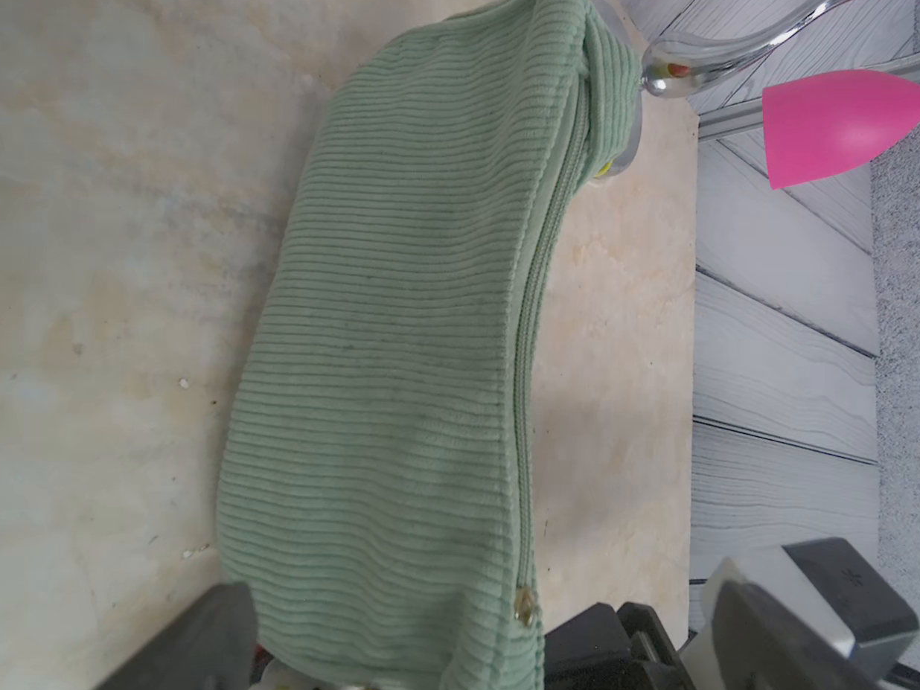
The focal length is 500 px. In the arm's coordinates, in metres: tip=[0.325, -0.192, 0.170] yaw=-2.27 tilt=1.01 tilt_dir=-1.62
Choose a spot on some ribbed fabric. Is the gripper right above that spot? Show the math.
Ribbed fabric: at (375, 481)
Going straight down, the gripper lands at: (150, 476)
Offset right in the image: about 0.040 m
Offset up in the image: about 0.002 m
Image right, in the arm's axes = (cos(yaw), sin(yaw)) = (cos(-2.27), sin(-2.27)) = (-0.644, -0.765)
Image up, in the arm's axes = (-sin(yaw), cos(yaw)) = (0.765, -0.644)
Move = offset right * image right + offset up * image up = 0.040 * (-0.644, -0.765) + 0.002 * (0.765, -0.644) = (-0.024, -0.032) m
Target = tip + move = (0.325, -0.192) + (-0.024, -0.032) = (0.301, -0.224) m
Length of the move = sqrt((-0.024)^2 + (-0.032)^2) = 0.040 m
Lined up (within 0.02 m)? 0.040 >= 0.02, so no
